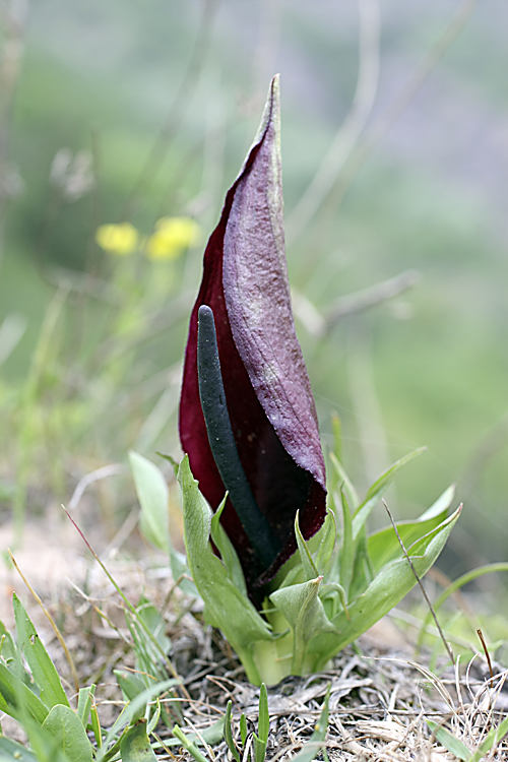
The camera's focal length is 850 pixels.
### The point at [188, 617] is how far from the camera? In mm, please. Number only.
333

### how far between the eminium lehmannii specimen at [273, 459] and the thin dry twig at [422, 587]
In mm, please. Number only.
65

### How far do you reckon the green leaf at [218, 578] is from the point at [188, 617]? In mm, please. Number only.
75

### I want to know how far the dark green spadix is from the camera. In mm, please. Number only.
266

### Let me check the distance from the point at [284, 347] to the dark green spadix at [228, 441]. In mm, please. Number only.
34

### How far is the point at [348, 618] away from the point at [286, 428]? In mm, please. Number only.
67

### What's the camera's distance to the point at [284, 347]? In mm, please. Number only.
267

